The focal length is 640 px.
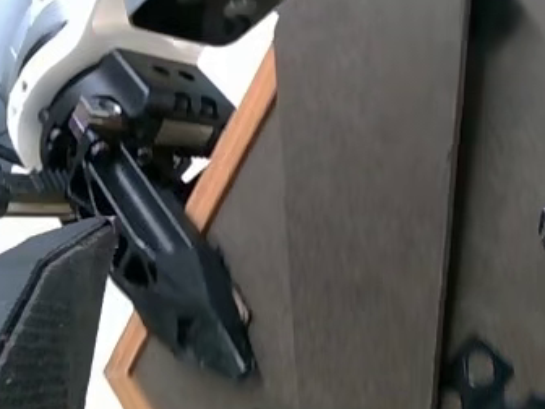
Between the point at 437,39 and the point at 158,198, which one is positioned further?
the point at 158,198

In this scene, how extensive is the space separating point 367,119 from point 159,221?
64 millimetres

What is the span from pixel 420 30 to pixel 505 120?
2.3 cm

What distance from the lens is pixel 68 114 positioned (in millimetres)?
193

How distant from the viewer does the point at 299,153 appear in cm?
13.7

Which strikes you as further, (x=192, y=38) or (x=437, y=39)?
(x=192, y=38)

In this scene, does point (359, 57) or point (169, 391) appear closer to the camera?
point (359, 57)

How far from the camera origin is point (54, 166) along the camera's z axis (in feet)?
0.640

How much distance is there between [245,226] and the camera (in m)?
0.160

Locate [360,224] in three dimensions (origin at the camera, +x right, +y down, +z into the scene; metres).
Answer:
(0.018, 0.004, 0.130)

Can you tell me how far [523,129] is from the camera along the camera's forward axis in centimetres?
11.6

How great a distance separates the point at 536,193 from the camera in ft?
0.377

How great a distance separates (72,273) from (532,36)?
9.0 cm

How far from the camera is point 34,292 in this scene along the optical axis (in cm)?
7.3

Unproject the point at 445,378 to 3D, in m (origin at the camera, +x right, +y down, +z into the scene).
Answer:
(0.034, 0.034, 0.126)

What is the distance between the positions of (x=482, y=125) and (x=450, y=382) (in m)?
0.050

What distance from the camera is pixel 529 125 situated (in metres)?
0.116

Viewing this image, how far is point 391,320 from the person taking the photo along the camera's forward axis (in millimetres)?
129

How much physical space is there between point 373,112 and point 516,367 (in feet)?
0.178

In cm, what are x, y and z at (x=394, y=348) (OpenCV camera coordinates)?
(2.4, 2.9, 12.9)

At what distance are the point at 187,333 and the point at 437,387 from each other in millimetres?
62
